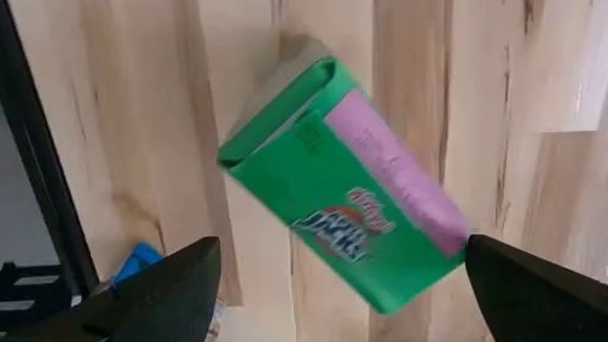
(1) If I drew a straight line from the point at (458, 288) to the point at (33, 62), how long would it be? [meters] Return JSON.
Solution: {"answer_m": 0.288}
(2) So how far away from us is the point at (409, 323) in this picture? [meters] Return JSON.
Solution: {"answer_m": 0.272}
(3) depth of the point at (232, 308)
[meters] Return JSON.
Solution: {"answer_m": 0.269}
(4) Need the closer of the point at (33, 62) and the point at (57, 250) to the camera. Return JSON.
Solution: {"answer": "point at (33, 62)"}
